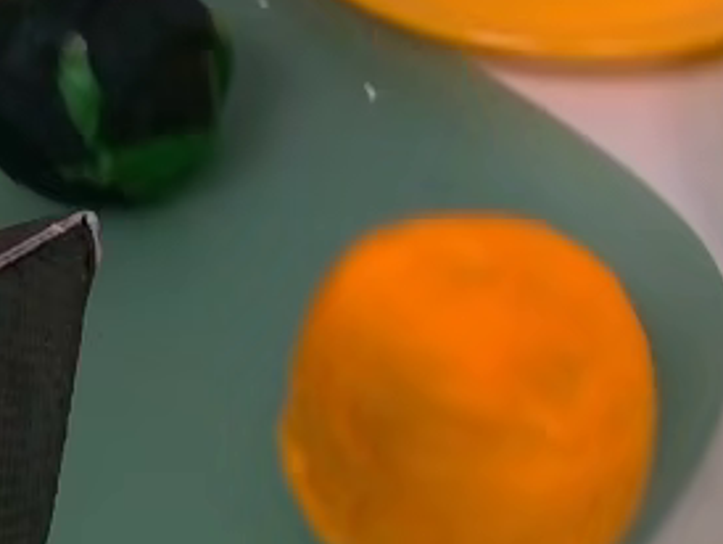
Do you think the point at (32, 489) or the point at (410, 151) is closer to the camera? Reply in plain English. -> That's the point at (32, 489).
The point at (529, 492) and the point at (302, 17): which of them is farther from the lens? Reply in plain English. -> That's the point at (302, 17).
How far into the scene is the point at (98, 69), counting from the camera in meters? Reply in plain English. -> The depth is 0.229 m.
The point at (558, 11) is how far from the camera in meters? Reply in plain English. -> I'd estimate 0.305 m.
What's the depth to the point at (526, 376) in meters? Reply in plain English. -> Roughly 0.169 m from the viewpoint.
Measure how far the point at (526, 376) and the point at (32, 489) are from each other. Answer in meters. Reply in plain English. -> It comes to 0.100 m.
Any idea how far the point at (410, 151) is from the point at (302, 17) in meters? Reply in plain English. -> About 0.066 m apart.
